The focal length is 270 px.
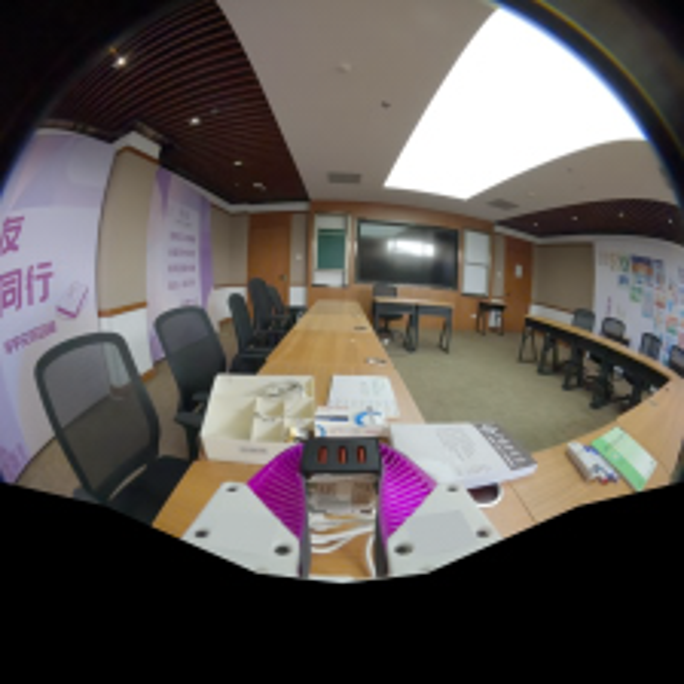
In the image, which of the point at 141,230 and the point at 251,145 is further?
the point at 251,145

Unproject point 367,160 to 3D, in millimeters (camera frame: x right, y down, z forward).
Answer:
(336, -2379, 2923)

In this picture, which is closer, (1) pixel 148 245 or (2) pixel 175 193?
(1) pixel 148 245

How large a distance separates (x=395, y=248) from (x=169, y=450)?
5.283 metres

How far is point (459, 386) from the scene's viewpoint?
2686mm

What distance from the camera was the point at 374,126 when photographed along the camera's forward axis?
1.996m

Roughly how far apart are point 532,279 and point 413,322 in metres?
4.673

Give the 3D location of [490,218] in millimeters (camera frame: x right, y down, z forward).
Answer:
(3369, -2798, 4941)

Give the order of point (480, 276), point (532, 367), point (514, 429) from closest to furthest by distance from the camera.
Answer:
point (514, 429) → point (532, 367) → point (480, 276)

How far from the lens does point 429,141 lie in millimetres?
2157

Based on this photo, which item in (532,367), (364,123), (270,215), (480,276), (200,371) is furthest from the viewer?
(480,276)

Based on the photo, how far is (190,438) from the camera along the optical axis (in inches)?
31.99

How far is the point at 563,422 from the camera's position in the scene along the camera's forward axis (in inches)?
69.62

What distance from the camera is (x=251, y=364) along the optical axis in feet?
5.121

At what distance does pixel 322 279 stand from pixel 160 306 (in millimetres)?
3415

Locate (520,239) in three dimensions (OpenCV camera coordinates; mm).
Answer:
(4637, -2636, 5424)

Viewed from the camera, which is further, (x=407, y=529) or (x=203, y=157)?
(x=203, y=157)

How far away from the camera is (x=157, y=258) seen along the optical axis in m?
2.509

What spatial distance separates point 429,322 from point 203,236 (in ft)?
15.491

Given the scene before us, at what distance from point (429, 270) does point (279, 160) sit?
3833 millimetres

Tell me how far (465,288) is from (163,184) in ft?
19.957

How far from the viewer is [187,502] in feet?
1.013

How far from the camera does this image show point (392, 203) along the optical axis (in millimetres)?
5056
